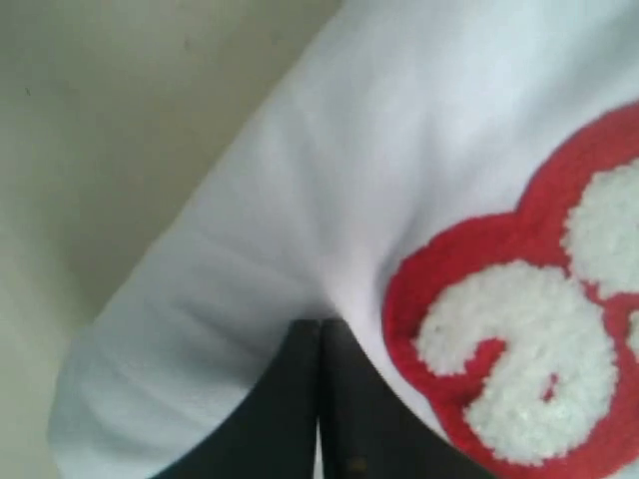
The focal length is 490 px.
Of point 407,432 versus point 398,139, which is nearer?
point 407,432

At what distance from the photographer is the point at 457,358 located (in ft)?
0.413

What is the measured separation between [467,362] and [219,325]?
64mm

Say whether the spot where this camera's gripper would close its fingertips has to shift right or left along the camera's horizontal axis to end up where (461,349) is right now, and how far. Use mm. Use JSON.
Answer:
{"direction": "right", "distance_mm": 37}

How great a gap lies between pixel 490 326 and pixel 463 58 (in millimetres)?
65

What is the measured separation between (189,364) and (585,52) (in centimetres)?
12.0

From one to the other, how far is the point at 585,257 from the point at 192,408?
0.105 meters

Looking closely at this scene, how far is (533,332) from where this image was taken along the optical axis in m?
0.124

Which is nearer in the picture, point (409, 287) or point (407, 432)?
point (407, 432)

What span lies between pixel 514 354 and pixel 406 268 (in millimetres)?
35

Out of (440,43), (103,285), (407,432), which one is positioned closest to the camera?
(407,432)

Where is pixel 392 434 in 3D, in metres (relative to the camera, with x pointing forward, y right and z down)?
(0.071, 0.011, 0.031)

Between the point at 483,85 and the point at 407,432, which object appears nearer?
the point at 407,432

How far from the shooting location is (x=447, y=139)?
0.374 feet

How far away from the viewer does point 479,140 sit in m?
0.115

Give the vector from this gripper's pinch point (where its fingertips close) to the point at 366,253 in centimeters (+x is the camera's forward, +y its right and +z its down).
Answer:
(0.1, 1.3, -2.3)

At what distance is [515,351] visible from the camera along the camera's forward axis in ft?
0.410

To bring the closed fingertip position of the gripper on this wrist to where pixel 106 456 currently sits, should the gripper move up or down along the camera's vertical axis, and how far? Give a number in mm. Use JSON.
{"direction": "down", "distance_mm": 30}

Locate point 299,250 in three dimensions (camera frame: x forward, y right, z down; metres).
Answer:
(0.118, -0.005, 0.008)

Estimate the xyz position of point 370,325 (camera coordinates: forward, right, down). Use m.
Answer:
(0.126, 0.013, 0.027)

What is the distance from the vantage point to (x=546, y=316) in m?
0.124

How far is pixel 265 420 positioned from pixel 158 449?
6.9cm

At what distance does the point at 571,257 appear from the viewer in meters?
0.122

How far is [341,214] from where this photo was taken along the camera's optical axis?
0.383ft

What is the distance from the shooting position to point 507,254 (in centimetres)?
12.3

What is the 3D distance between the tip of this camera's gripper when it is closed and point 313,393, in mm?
34

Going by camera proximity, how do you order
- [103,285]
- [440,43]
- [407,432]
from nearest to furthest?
[407,432]
[440,43]
[103,285]
